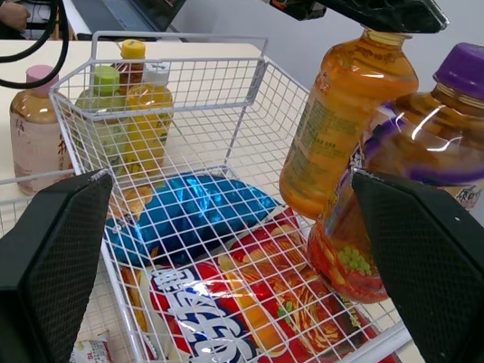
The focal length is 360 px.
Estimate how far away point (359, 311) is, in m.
0.286
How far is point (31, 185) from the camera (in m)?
0.381
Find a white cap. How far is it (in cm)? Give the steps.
Pixel: (156, 72)
Edges: (144, 71), (169, 74)
Size in the image = sqrt((169 - 144)**2 + (74 - 71)**2) = 25 px
True size ~ 2.8 cm
Depth = focal length * true size / size in the image = 360 * 2.8 / 25 = 40.3 cm
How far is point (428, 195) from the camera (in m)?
0.074
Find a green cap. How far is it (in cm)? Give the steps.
Pixel: (106, 73)
Edges: (93, 80), (118, 80)
Size in the image = 118 - 93 = 25 px
True size ~ 2.5 cm
Depth = focal length * true size / size in the image = 360 * 2.5 / 25 = 36.0 cm
